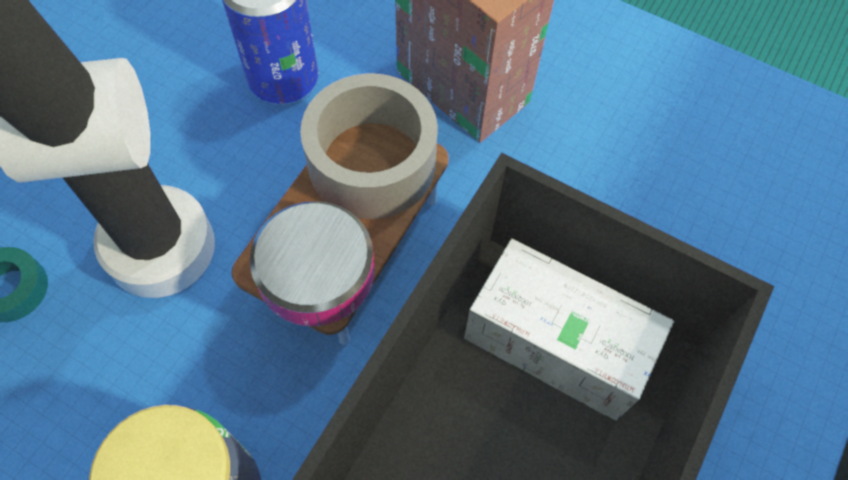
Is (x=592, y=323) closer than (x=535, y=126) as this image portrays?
Yes

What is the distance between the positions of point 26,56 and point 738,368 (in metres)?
0.428

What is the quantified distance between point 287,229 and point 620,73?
0.370m

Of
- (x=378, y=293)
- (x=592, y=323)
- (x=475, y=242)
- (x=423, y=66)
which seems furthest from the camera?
(x=423, y=66)

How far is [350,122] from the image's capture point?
59.9 centimetres

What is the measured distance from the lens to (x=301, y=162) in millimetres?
663

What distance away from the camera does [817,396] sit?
1.897 ft

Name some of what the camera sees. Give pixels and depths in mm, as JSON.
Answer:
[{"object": "box", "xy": [567, 330], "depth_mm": 527}, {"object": "can", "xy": [313, 263], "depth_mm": 514}]

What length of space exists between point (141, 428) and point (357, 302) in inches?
6.27

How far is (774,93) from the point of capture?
705 millimetres

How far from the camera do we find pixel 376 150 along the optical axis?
0.596 m

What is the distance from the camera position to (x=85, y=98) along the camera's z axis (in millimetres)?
415

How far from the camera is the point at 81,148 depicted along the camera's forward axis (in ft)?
1.425

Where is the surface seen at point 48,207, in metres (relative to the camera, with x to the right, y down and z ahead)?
(-0.319, -0.028, 0.639)

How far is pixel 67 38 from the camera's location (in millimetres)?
720

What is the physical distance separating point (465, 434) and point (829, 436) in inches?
10.77

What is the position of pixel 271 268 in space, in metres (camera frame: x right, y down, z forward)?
(-0.104, 0.019, 0.512)

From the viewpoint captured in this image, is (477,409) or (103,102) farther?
(477,409)
